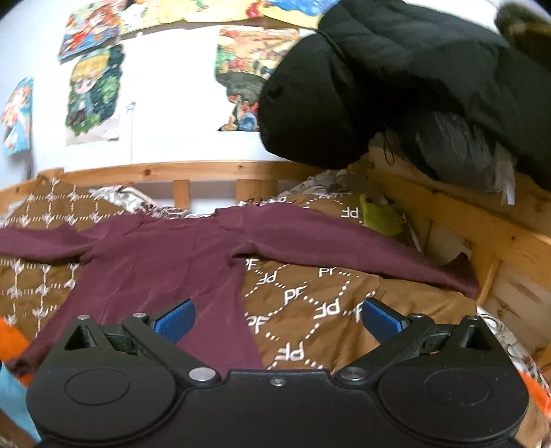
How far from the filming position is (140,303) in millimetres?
353

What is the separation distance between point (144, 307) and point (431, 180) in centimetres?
53.0

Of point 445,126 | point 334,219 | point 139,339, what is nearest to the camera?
point 139,339

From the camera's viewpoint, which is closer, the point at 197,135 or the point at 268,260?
the point at 268,260

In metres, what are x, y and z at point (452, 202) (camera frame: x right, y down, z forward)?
(0.283, -0.057, 0.349)

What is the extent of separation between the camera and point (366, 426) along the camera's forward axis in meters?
0.038

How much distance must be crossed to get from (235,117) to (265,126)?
0.297 m

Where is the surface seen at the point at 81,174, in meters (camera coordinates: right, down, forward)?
(-0.614, -0.194, 0.611)

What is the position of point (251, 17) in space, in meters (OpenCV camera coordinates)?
(-0.082, -0.662, 0.560)

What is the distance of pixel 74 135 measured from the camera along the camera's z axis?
0.618 metres

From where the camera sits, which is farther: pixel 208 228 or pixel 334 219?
pixel 208 228

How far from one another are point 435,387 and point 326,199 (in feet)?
1.592

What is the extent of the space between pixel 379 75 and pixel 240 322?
1.283 ft

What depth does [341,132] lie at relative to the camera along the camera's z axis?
0.373 meters

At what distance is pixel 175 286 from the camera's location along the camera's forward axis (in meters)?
0.391

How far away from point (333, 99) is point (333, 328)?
32.0cm

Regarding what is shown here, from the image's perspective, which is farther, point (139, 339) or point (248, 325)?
point (248, 325)

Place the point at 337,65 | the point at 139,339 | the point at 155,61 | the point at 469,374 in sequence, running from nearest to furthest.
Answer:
the point at 469,374 → the point at 139,339 → the point at 337,65 → the point at 155,61

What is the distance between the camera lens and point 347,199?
50.3cm

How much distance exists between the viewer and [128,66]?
576 mm

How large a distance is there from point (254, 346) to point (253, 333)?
2.4 centimetres

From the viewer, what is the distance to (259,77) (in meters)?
0.637

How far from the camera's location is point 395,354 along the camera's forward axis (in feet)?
0.206
